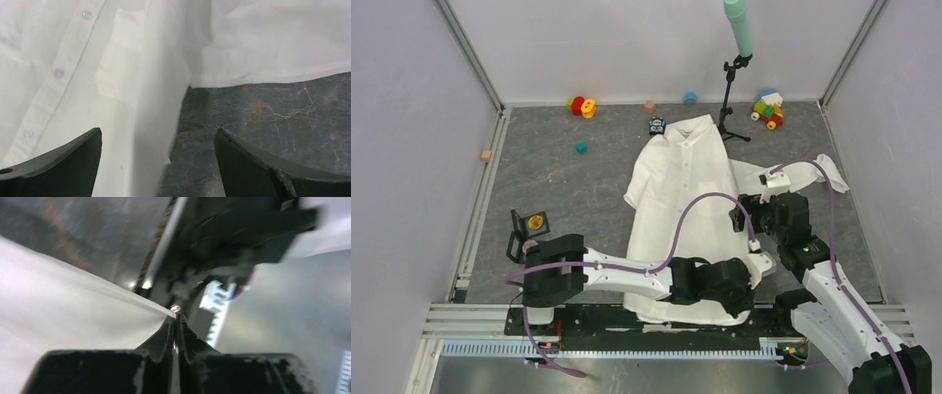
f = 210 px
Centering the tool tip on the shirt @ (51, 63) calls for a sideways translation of 14 centimeters left.
